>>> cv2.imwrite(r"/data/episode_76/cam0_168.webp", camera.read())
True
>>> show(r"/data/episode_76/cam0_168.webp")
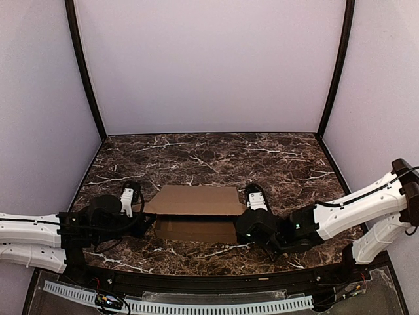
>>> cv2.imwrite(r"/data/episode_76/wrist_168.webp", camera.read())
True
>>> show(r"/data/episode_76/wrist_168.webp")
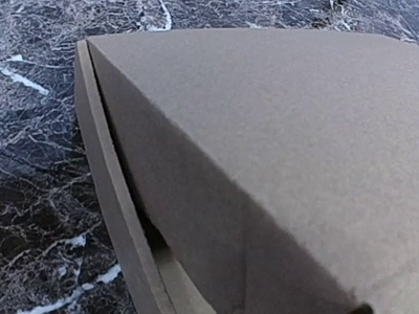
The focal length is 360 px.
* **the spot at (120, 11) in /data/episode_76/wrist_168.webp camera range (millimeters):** 281
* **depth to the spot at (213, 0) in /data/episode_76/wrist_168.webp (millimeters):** 328
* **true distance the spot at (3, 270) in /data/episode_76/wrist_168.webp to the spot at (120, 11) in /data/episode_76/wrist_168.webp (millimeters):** 219
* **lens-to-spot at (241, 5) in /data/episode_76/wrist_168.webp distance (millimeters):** 340
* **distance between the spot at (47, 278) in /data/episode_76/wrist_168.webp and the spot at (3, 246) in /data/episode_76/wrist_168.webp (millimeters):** 30
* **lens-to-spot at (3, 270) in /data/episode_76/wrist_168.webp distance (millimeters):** 162
